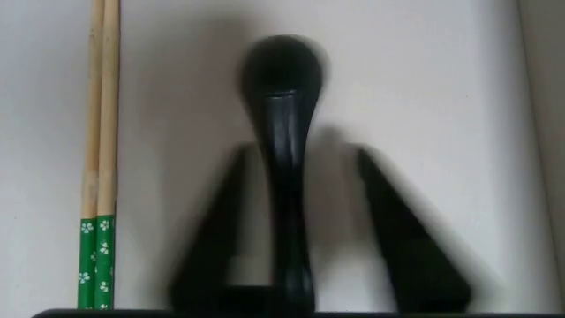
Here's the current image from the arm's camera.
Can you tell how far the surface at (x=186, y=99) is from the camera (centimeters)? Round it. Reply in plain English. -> The surface at (x=186, y=99) is at a depth of 15 centimeters.
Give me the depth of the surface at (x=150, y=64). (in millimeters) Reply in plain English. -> The camera sees the surface at (x=150, y=64) at a depth of 148 millimeters.
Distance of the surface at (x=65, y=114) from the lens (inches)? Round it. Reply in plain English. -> The z-distance from the camera to the surface at (x=65, y=114) is 6 inches.
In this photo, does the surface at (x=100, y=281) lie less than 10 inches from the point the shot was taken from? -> yep
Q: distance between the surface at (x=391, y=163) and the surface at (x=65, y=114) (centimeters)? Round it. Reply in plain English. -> The surface at (x=391, y=163) and the surface at (x=65, y=114) sit about 16 centimeters from each other.
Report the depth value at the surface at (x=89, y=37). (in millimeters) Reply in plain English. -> The camera is separated from the surface at (x=89, y=37) by 146 millimeters.
